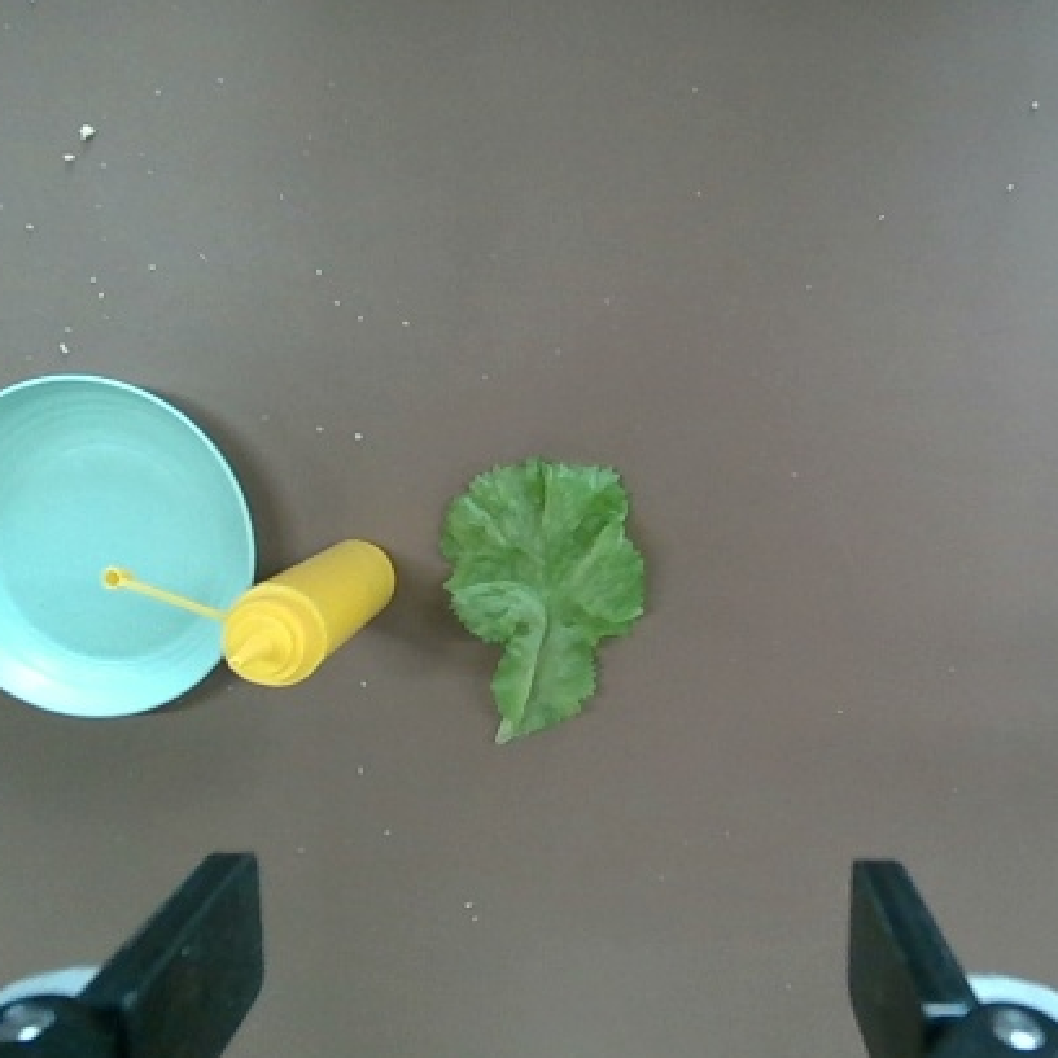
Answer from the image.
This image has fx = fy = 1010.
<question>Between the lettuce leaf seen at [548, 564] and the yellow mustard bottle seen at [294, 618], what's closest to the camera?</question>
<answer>The yellow mustard bottle is the nearer one.</answer>
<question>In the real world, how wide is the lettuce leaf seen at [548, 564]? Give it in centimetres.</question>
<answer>Around 10.9 cm, I'd say.</answer>
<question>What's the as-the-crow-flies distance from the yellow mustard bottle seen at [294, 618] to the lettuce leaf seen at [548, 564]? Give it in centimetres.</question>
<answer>Roughly 16.6 cm in a straight line.</answer>
